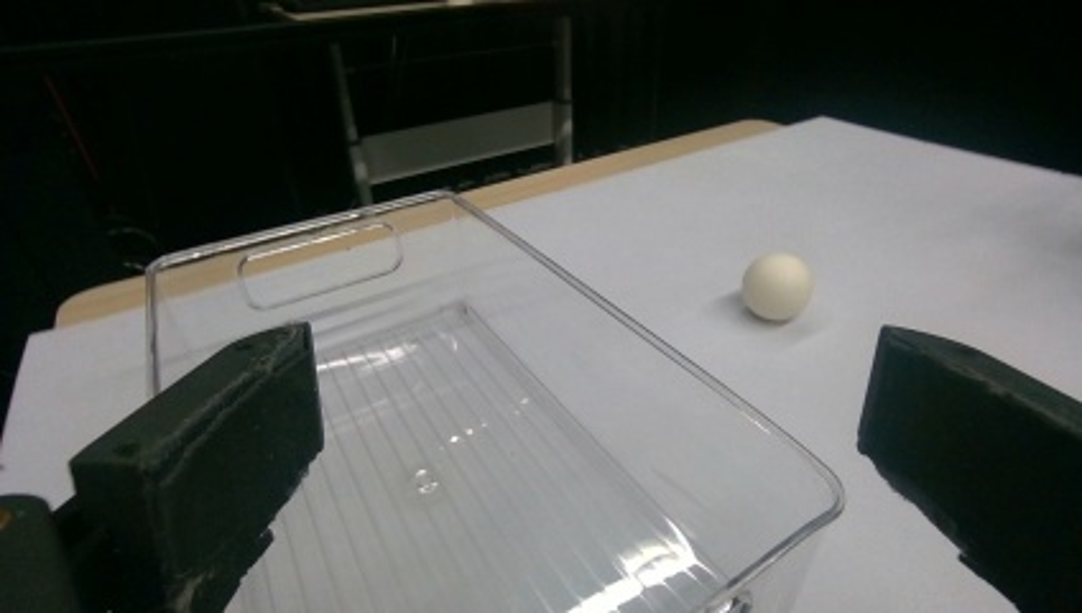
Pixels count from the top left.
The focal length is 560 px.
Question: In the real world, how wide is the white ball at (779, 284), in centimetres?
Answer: About 3.8 cm.

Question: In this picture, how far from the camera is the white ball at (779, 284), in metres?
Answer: About 0.317 m.

